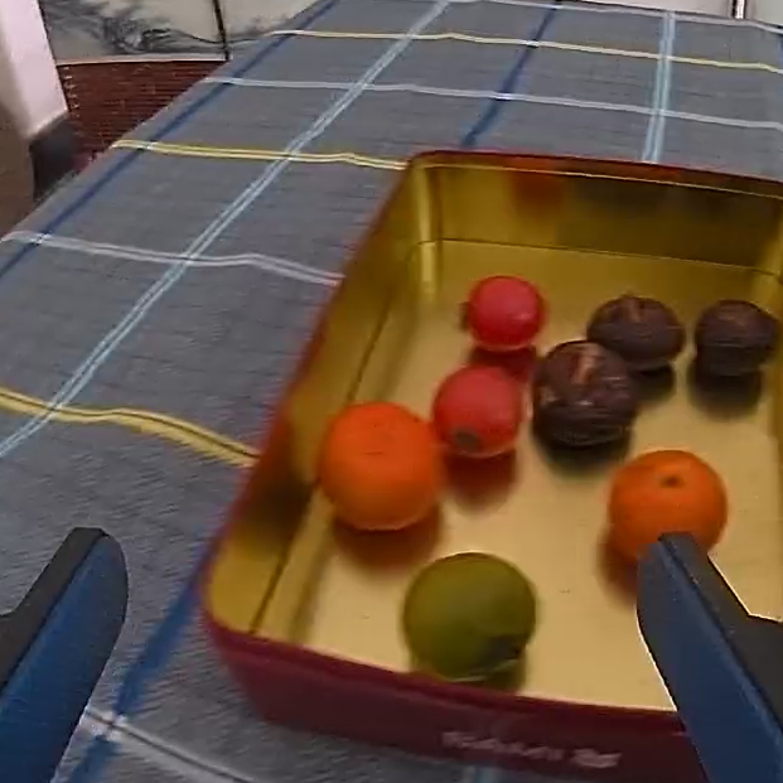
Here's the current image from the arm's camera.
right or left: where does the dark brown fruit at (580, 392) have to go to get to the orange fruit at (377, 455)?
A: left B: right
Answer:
A: left
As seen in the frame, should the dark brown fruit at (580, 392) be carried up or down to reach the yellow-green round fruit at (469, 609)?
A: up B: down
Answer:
B: down
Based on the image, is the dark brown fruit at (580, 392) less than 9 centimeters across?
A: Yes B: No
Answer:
A: Yes
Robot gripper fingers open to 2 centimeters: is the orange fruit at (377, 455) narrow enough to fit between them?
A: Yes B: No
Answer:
B: No
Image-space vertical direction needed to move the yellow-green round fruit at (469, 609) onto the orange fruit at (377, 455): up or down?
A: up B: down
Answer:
A: up
